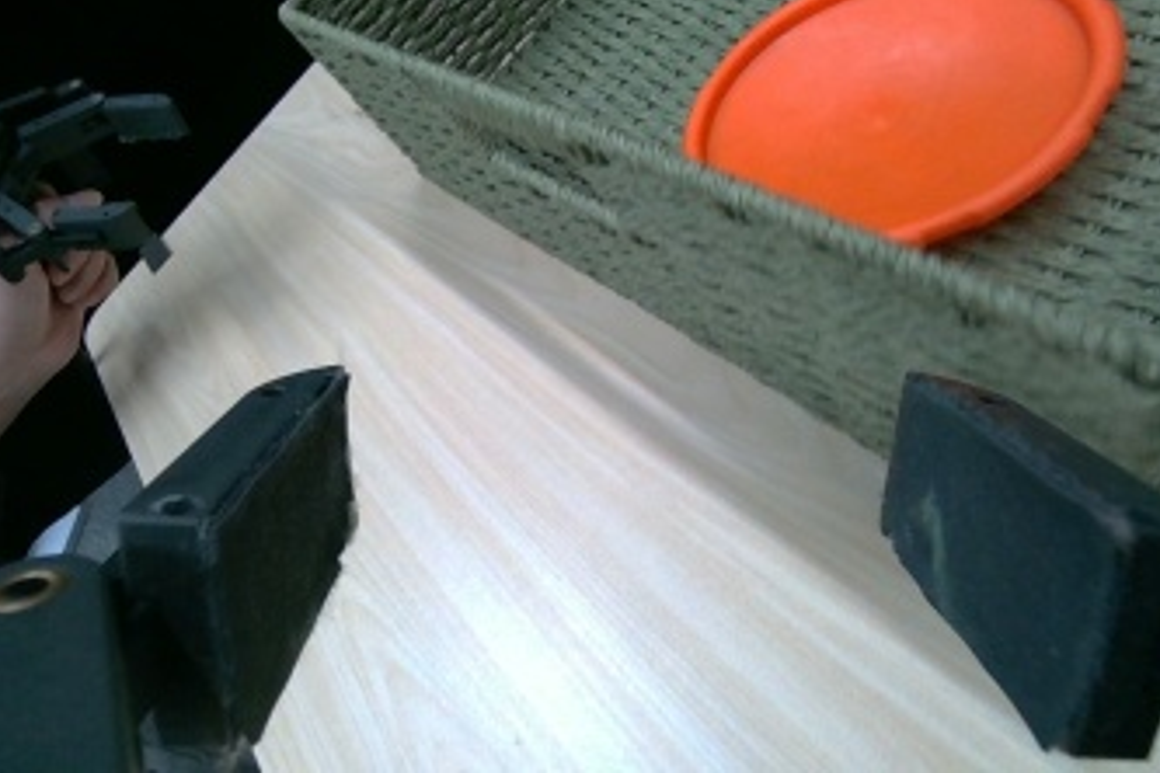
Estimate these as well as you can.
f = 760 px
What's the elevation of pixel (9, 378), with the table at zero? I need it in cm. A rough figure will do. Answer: 7 centimetres.
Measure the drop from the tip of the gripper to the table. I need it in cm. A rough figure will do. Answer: 16 centimetres.
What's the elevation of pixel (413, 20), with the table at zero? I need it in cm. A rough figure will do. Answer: 7 centimetres.
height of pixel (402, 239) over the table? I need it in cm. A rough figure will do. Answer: 0 centimetres.
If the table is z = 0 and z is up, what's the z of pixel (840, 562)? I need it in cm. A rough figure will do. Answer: 0 centimetres.
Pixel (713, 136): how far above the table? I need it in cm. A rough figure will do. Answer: 2 centimetres.
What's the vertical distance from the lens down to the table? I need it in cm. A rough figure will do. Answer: 25 centimetres.
